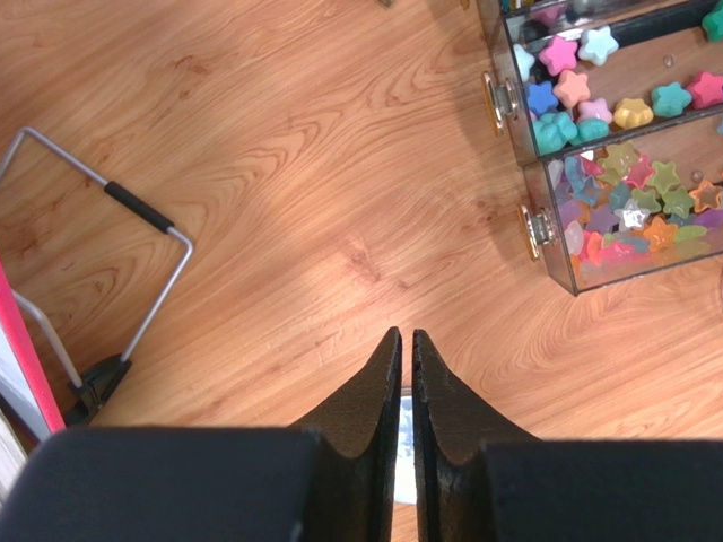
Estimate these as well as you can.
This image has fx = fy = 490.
| camera-nearest of the spot at pixel (658,141) and the spot at pixel (36,217) | the spot at pixel (658,141) |
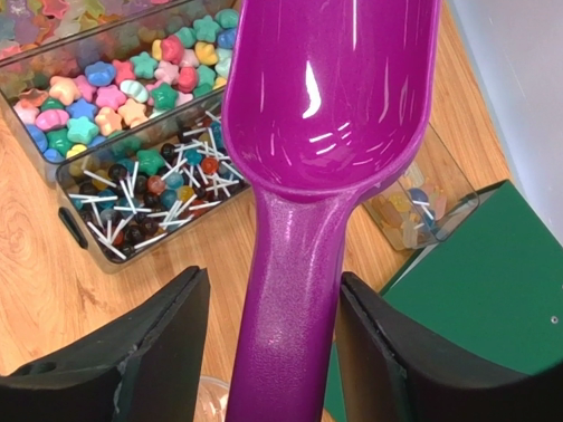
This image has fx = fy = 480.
| camera-nearest of the spot at pixel (150,66) and the spot at pixel (411,67) | the spot at pixel (411,67) |
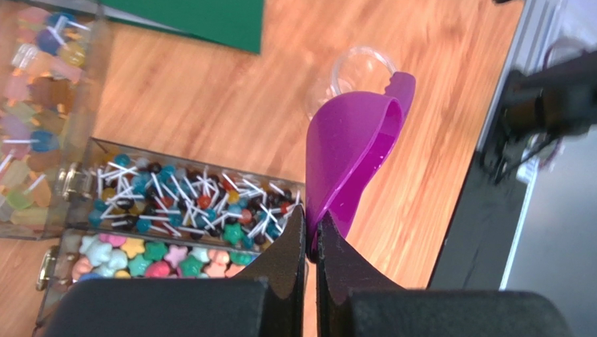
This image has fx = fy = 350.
| camera-nearest of the spot at pixel (511,151) and the spot at pixel (298,99) | the spot at pixel (298,99) |
